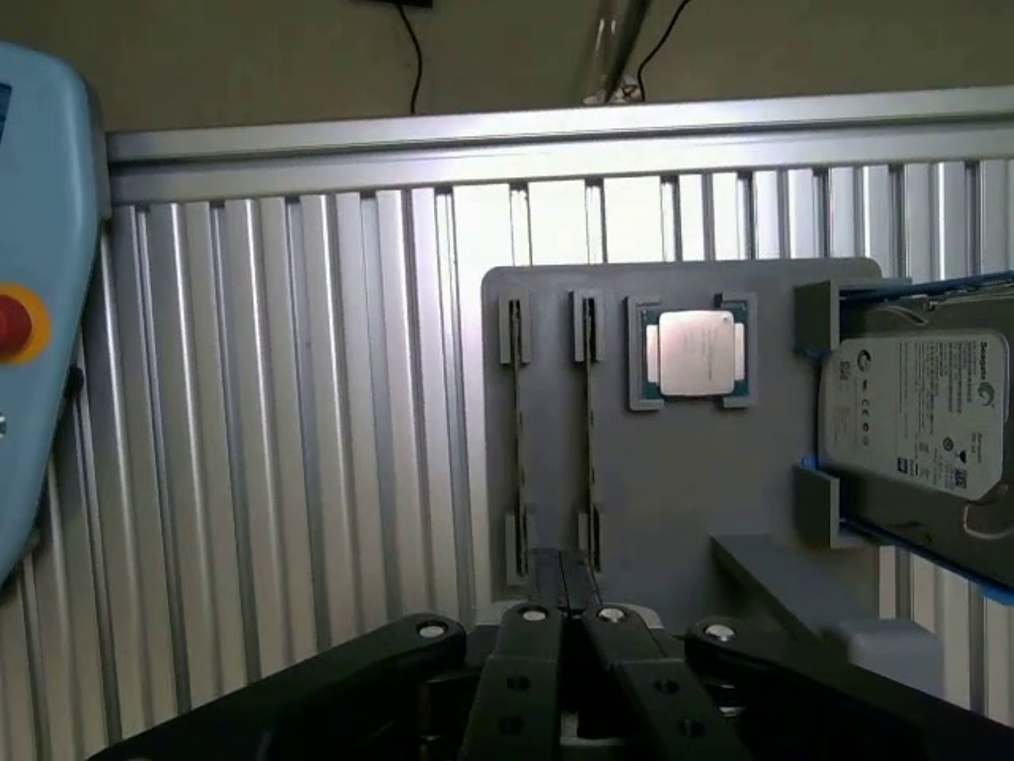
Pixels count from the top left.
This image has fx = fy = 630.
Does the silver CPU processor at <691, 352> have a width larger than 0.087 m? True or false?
False
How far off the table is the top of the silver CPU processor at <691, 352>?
0.023 m
